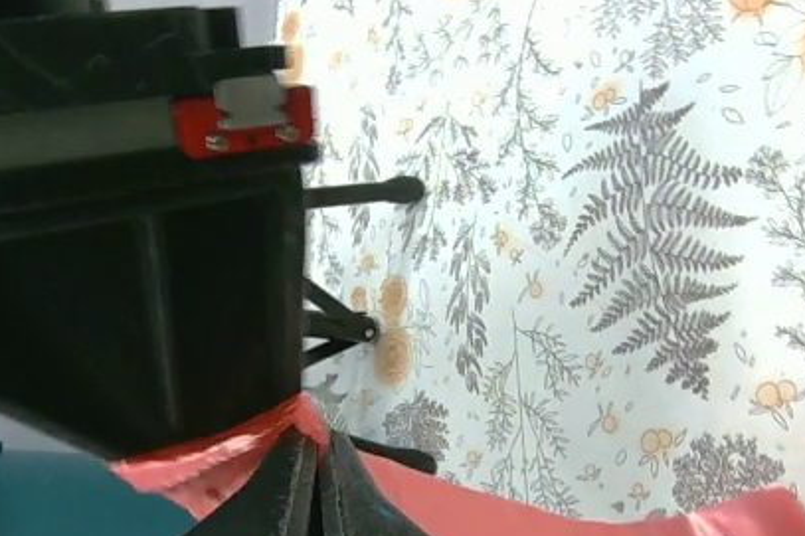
**Forward gap along the gripper's axis between gripper tips and the bin at column 8, row 509, in inches? Answer in JSON.**
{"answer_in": 3.8}

**Find the left/right offset of the bin at column 8, row 509 relative to the tips of the gripper. Measure in inches. Answer in JSON. Positive means right.**
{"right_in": -6.0}

